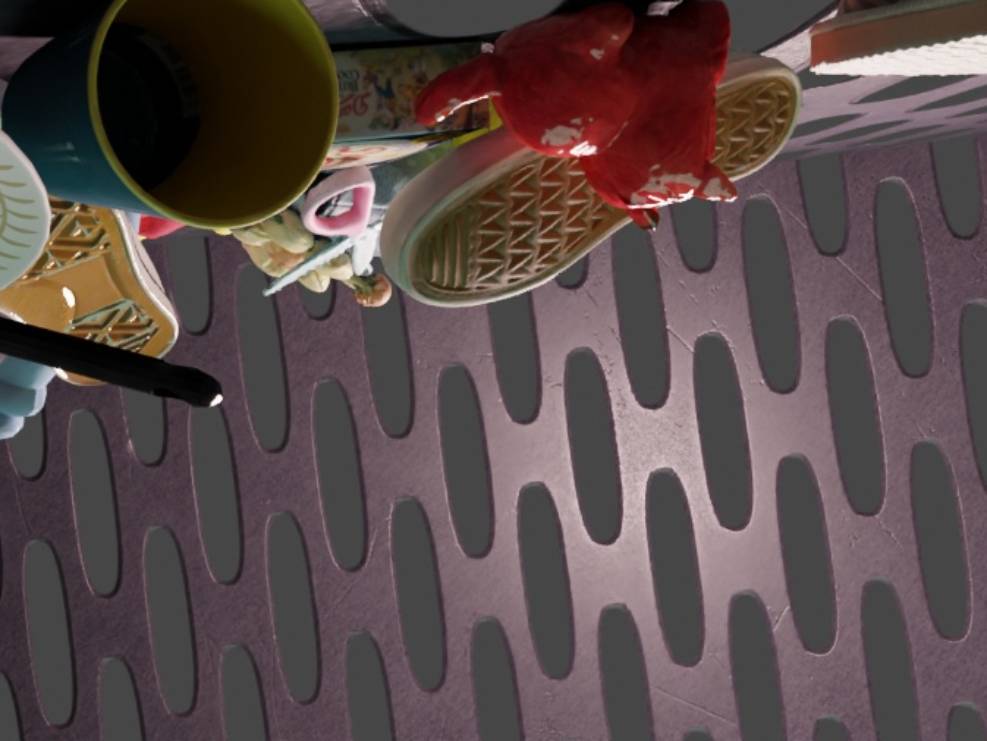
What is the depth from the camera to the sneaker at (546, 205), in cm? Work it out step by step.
Edges: (386, 272), (790, 69)
Real span across the view ≈ 22.2 cm
Span in the image = √((790 − 386)² + (272 − 69)²) = 452 px
Focal length ≈ 1350 px
Distance from the camera = focal length × real span ÷ span in the image = 1350 × 22.2 ÷ 452 = 66.3 cm
